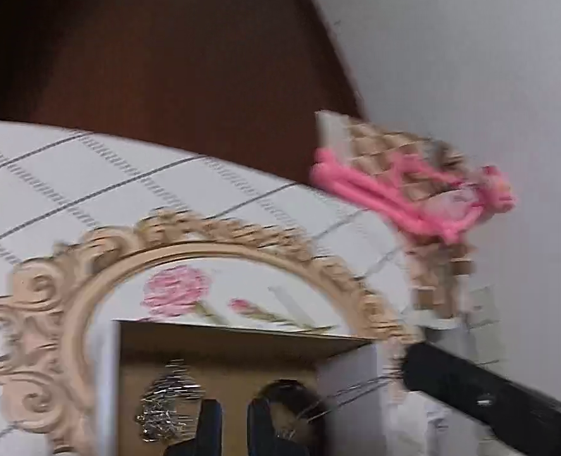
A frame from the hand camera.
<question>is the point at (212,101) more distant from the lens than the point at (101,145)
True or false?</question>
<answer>True</answer>
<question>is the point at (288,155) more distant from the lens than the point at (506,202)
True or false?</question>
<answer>True</answer>
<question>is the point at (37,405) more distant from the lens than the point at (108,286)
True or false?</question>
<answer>False</answer>
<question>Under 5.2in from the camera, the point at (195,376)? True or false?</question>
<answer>False</answer>
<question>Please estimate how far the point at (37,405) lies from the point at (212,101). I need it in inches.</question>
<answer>Approximately 39.5in</answer>
